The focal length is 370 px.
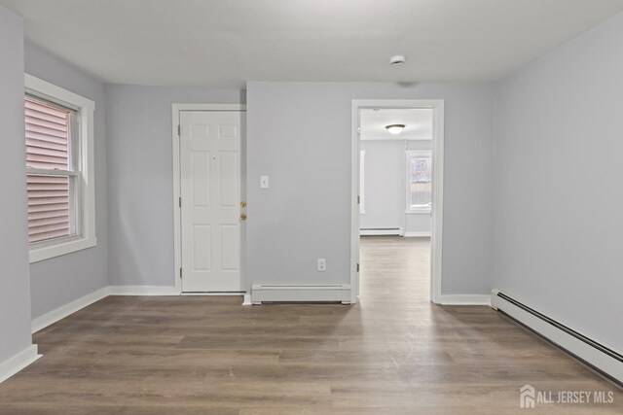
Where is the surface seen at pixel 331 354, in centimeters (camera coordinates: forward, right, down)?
(258, 14, 102)

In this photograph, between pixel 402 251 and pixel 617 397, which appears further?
pixel 402 251

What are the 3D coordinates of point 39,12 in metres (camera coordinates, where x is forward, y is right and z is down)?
(2.25, -1.66, -1.19)

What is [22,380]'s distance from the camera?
2.21 meters

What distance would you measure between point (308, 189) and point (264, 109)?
90 centimetres

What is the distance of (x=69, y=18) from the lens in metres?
2.33

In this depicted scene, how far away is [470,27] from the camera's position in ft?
8.00

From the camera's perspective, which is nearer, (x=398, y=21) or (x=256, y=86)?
(x=398, y=21)

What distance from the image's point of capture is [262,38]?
2.62 m

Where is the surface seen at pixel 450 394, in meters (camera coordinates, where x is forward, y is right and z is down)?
(2.08, 0.78, 1.05)

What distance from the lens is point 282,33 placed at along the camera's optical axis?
2.54 meters

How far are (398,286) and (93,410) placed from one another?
3.33 meters

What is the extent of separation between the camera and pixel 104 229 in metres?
3.89

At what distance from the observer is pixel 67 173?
3371mm

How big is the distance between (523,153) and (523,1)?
144 cm

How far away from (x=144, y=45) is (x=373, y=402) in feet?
9.40

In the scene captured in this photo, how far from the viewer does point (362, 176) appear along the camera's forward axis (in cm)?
873

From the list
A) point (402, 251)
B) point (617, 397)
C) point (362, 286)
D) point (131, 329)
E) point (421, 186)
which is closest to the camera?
point (617, 397)

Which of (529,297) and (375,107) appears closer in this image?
(529,297)

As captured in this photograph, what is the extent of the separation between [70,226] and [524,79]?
4331mm

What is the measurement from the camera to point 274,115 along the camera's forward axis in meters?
3.68

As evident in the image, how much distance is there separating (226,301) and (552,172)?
314cm

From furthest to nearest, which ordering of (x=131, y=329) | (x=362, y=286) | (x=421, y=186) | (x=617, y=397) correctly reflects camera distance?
(x=421, y=186)
(x=362, y=286)
(x=131, y=329)
(x=617, y=397)
